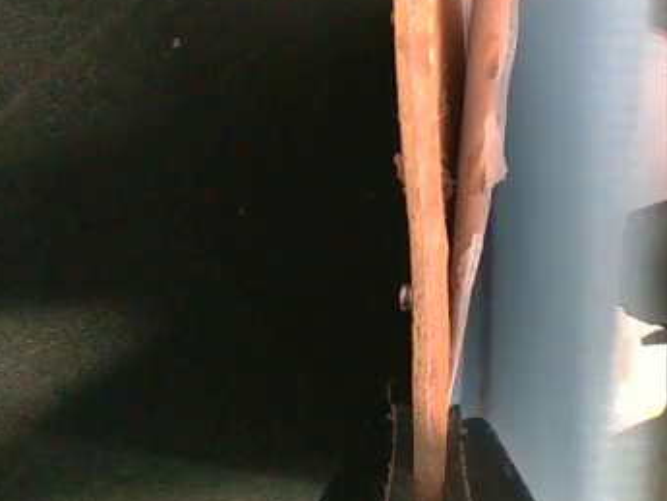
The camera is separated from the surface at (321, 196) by 129 millimetres.
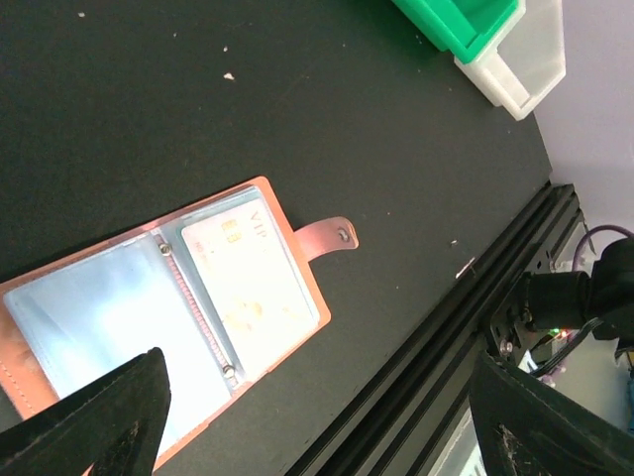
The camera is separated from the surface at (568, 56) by 574 millimetres.
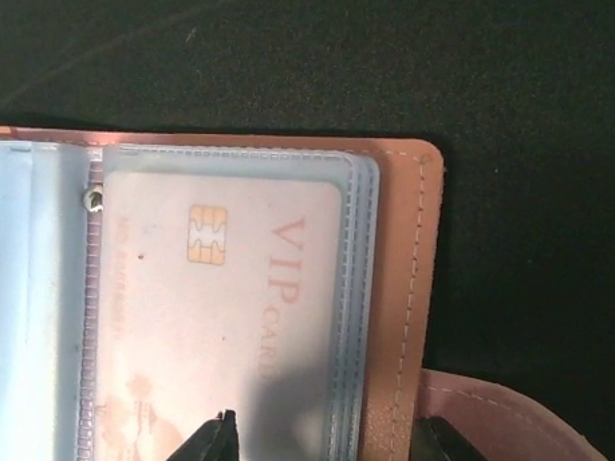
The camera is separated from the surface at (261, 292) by 99 millimetres.
